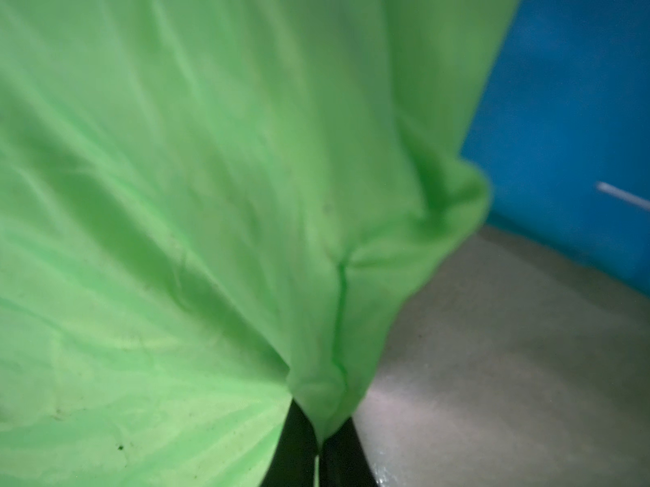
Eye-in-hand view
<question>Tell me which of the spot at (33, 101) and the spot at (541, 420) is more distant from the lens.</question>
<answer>spot at (541, 420)</answer>
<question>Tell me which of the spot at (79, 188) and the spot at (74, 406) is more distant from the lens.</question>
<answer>spot at (74, 406)</answer>
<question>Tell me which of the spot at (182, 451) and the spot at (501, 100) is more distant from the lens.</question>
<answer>spot at (182, 451)</answer>
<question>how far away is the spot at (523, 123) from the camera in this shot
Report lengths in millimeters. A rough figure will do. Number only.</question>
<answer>62</answer>
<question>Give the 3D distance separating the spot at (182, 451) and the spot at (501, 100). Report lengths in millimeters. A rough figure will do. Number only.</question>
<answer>150</answer>
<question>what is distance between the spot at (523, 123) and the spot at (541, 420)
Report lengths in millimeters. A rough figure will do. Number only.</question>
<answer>89</answer>
